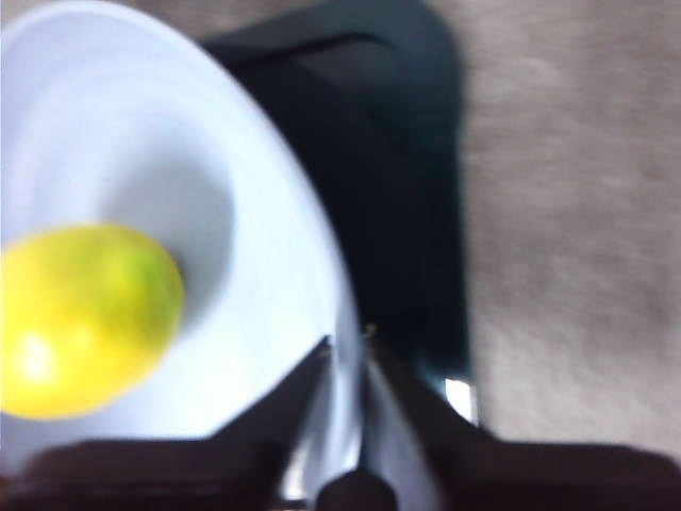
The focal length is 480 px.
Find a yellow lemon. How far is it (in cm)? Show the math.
Location: (93, 292)
Edge pixels: (91, 226), (91, 410)
Span in the image = 410 − 226 = 184 px
True span ≈ 5.6 cm
Depth = focal length × true span ÷ span in the image = 480 × 5.6 ÷ 184 = 14.6 cm
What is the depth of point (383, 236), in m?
0.143
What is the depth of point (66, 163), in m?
0.195
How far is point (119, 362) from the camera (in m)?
0.141
